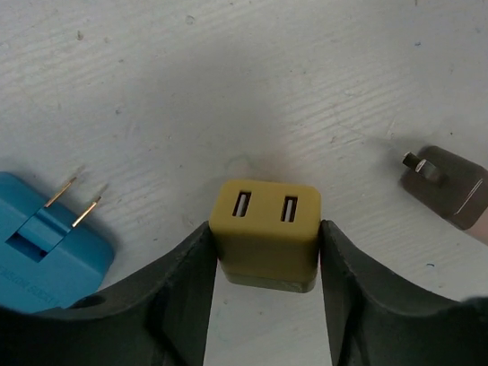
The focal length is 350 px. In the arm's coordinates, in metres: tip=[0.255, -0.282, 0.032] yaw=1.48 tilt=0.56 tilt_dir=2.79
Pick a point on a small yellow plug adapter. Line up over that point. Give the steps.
Small yellow plug adapter: at (265, 218)
Spot straight below the gripper: (270, 224)
Offset right in the picture ≈ -0.004 m
Offset up in the picture ≈ 0.011 m
Picture right, in the arm's axes = (cos(yaw), sin(yaw)) = (cos(1.48), sin(1.48)) = (0.091, 0.996)
Picture up, in the arm's axes = (-sin(yaw), cos(yaw)) = (-0.996, 0.091)
Move = offset right * picture right + offset up * picture up = -0.004 * (0.091, 0.996) + 0.011 * (-0.996, 0.091) = (-0.011, -0.003) m
Target = tip + move = (0.255, -0.282) + (-0.011, -0.003) = (0.244, -0.285) m
Length of the move = sqrt((-0.011)^2 + (-0.003)^2) = 0.011 m
Lined up to begin with (within 0.02 m)? 0.011 < 0.02, so yes
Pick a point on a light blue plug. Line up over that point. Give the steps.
Light blue plug: at (42, 249)
Spot straight below the gripper: (270, 224)
Offset right in the picture ≈ -0.095 m
Offset up in the picture ≈ -0.008 m
Picture right, in the arm's axes = (cos(yaw), sin(yaw)) = (cos(1.48), sin(1.48)) = (0.091, 0.996)
Picture up, in the arm's axes = (-sin(yaw), cos(yaw)) = (-0.996, 0.091)
Move = offset right * picture right + offset up * picture up = -0.095 * (0.091, 0.996) + (-0.008) * (-0.996, 0.091) = (-0.001, -0.095) m
Target = tip + move = (0.255, -0.282) + (-0.001, -0.095) = (0.254, -0.377) m
Length of the move = sqrt((-0.001)^2 + (-0.095)^2) = 0.095 m
Lined up to begin with (within 0.02 m)? 0.095 >= 0.02, so no
